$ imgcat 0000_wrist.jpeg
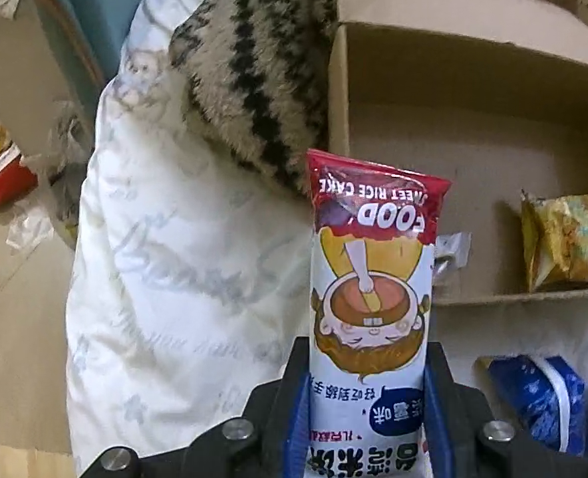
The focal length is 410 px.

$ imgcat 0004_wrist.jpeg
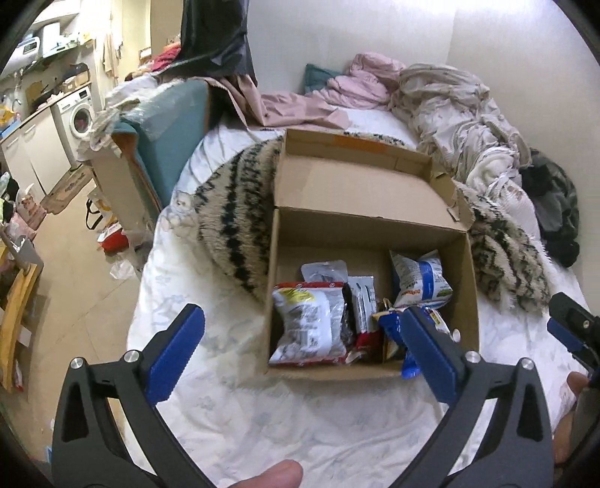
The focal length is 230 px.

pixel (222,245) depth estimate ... 315 millimeters
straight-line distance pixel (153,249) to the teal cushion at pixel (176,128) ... 295 millimeters
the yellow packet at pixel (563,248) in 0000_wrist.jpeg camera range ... 280 millimeters
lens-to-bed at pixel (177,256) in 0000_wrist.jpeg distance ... 324 millimeters
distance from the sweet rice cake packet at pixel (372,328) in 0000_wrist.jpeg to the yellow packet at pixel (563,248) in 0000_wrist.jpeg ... 268 millimeters
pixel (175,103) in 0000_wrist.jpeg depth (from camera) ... 423 millimeters
